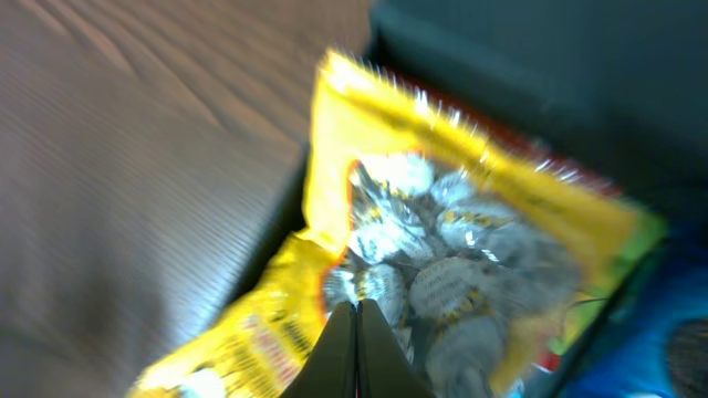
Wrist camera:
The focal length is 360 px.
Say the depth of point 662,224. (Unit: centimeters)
roughly 15.5 centimeters

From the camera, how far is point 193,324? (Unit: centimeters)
roughly 22.0 centimeters

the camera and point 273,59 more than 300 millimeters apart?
no

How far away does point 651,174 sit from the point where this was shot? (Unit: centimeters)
roughly 12.6 centimeters

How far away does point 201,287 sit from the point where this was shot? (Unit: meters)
roughly 0.220 meters

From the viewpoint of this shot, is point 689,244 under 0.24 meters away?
yes

